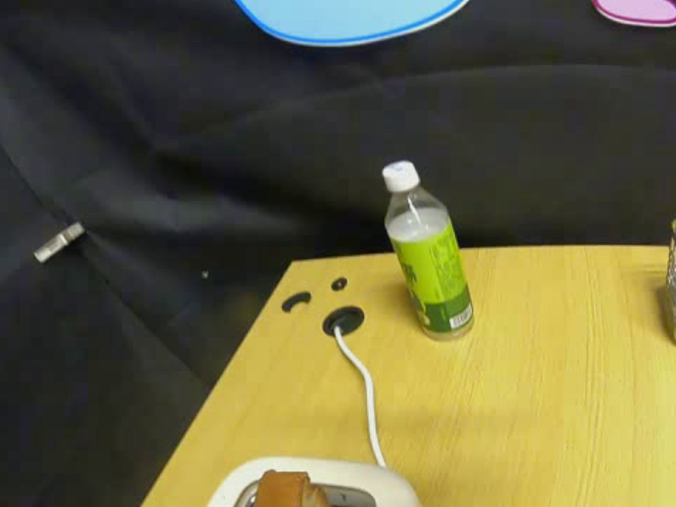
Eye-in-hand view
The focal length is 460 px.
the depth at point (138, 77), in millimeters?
approximately 623 mm
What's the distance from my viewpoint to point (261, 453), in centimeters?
approximately 43.3 cm
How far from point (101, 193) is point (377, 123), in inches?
approximately 20.7 in
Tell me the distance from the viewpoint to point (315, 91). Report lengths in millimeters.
approximately 582 mm
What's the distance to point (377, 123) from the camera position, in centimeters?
approximately 58.9 cm
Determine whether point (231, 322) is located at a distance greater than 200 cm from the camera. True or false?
false
